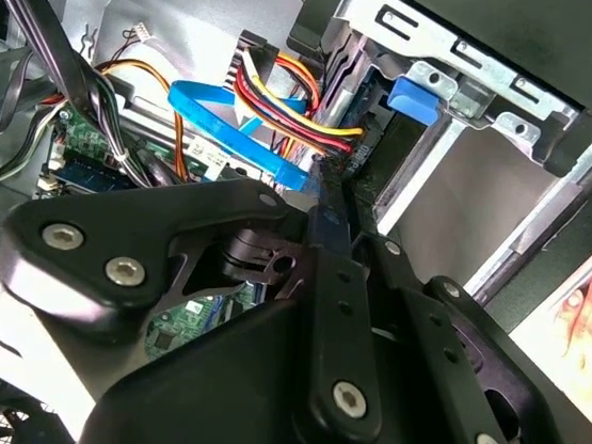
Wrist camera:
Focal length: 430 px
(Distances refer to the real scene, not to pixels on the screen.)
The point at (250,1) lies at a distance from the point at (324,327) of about 0.251 m.
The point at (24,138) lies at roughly 0.310 m from the camera.
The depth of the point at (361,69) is 0.153 m.
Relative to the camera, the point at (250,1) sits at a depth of 0.267 m.
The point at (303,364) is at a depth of 0.069 m.
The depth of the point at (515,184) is 0.191 m.
